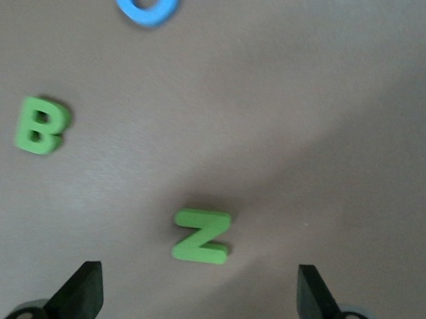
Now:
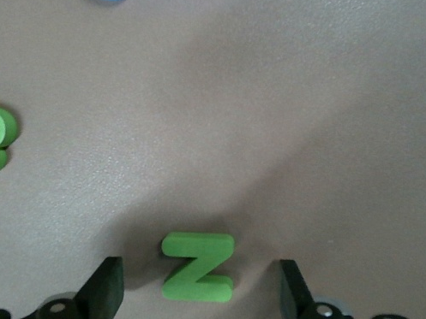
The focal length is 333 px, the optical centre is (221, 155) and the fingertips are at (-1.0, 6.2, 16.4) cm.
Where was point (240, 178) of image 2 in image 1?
[242, 170]
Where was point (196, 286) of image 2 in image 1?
[199, 250]
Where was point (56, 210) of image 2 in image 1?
[95, 185]
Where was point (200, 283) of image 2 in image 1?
[202, 248]
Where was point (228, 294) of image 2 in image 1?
[223, 258]
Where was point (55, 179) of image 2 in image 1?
[96, 161]
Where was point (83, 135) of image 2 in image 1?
[120, 128]
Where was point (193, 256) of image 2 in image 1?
[198, 227]
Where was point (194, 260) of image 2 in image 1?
[199, 230]
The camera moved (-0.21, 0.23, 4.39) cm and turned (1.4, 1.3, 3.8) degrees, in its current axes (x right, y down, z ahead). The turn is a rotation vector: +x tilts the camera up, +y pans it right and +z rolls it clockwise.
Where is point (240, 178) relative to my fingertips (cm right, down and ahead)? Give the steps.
Same point in image 1: (242, 170)
Lens distortion: small
Corrected for the turn = (242, 170) rotated by (-1.4, -1.3, -3.8) degrees = (236, 177)
Shift in x = 236 - 240 = -4 px, too small to triangulate
Estimated depth: about 14.9 cm
Right of the camera = (x - centre x) * depth / focal length = (240 - 221) * 14.9 / 333 = 0.9 cm
Down from the camera = (y - centre y) * depth / focal length = (178 - 155) * 14.9 / 333 = 1.0 cm
From the fingertips = (right, down, depth) - fingertips = (0.9, 1.0, 14.9) - (-1.0, 6.2, 16.4) = (1.9, -5.2, -1.5) cm
If I closed now, would that point be between the fingertips? no
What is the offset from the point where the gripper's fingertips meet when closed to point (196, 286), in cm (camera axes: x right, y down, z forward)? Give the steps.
Same point in image 1: (199, 250)
Lens distortion: small
Corrected for the turn = (199, 250) rotated by (-1.4, -1.3, -3.8) degrees = (198, 261)
Shift in y = 261 - 286 = -25 px
Pixels from centre = 261 - 155 = 106 px
Depth = (focal length * move down - pixels from centre * move ahead) / shift = (333 * 0.23 - 106 * 4.39) / (-25) = (76.59 - 465.34) / (-25) = -388.75 / (-25) = 15.6 cm
Right of the camera = (x - centre x) * depth / focal length = (196 - 221) * 15.6 / 333 = -1.2 cm
Down from the camera = (y - centre y) * depth / focal length = (286 - 155) * 15.6 / 333 = 6.1 cm
From the fingertips = (right, down, depth) - fingertips = (-1.2, 6.1, 15.6) - (-1.0, 6.2, 16.4) = (-0.2, -0.1, -0.8) cm
If I closed now, would that point be between the fingertips? yes
